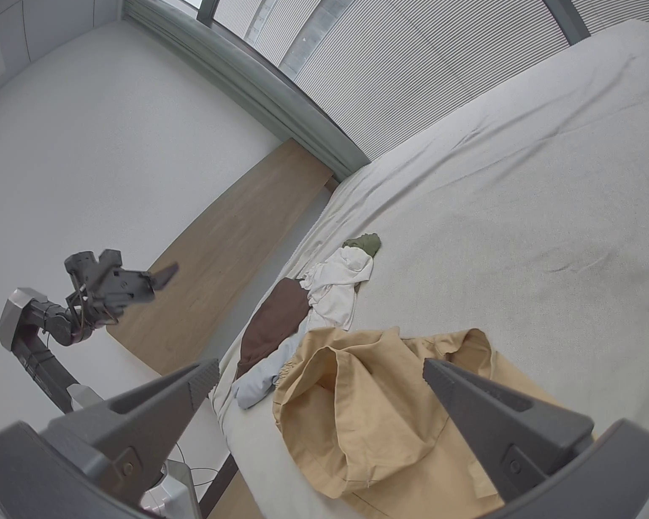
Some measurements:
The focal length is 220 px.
Tell me how far into the scene the point at (332, 234) sits, measured from the camera.
86.2 cm.

Tell me how far into the scene the point at (231, 58) sits, measured from the camera.
95.8 cm.

Tell me how far into the scene the point at (334, 206) sits, measured from the camera.
116.0 cm.

Tell me how far into the scene the point at (318, 345) sits, measured from the camera.
34.7 cm.

Tell me how far into the scene the point at (247, 153) sits, measured from the camera.
123.1 cm.

Tell me how far into the scene the point at (417, 375) sits, measured from the camera.
19.6 cm.

